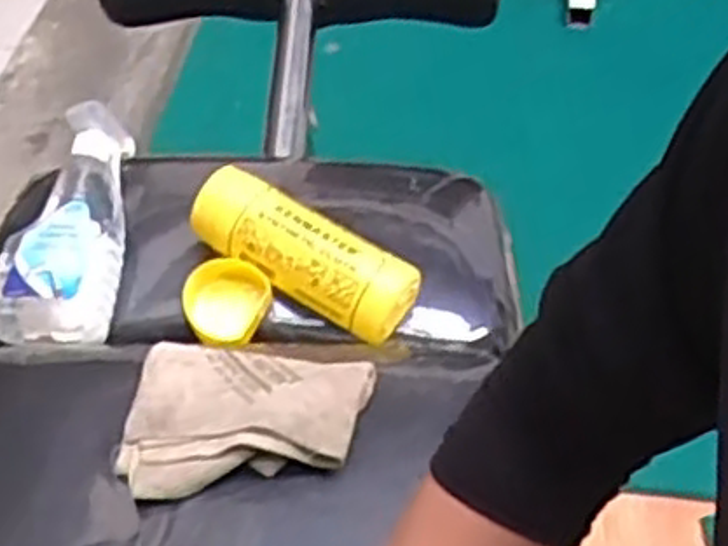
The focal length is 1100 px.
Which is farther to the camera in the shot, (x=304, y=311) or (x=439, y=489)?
(x=304, y=311)

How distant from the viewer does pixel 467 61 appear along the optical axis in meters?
2.027

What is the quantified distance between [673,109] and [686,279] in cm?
193.5

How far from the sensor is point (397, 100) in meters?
2.026

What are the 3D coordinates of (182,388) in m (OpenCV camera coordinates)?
(-0.123, 0.078, 0.743)

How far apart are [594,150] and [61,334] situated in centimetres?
150.0

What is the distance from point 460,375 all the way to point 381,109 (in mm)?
1284

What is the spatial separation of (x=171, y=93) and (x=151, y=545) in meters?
1.403

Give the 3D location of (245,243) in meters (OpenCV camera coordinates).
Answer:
(-0.091, -0.023, 0.840)

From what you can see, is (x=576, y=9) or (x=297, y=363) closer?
(x=297, y=363)

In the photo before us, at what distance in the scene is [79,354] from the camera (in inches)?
32.26

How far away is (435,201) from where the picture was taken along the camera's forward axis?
1054mm

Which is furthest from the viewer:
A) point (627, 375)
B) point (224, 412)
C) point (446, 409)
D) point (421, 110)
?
point (421, 110)

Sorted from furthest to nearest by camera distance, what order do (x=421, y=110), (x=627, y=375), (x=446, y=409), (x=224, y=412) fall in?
(x=421, y=110) → (x=446, y=409) → (x=224, y=412) → (x=627, y=375)

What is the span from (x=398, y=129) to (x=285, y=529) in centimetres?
143.9

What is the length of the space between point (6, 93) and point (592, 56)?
3.667ft

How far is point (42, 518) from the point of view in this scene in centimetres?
72.2

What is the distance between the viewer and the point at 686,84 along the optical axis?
2286mm

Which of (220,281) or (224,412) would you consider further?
(220,281)

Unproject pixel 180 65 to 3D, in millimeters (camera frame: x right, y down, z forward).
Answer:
(-323, -366, 1925)

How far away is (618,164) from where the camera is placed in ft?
7.119

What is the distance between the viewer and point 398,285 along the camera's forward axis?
82.5 centimetres

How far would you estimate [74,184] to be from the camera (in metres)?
0.894
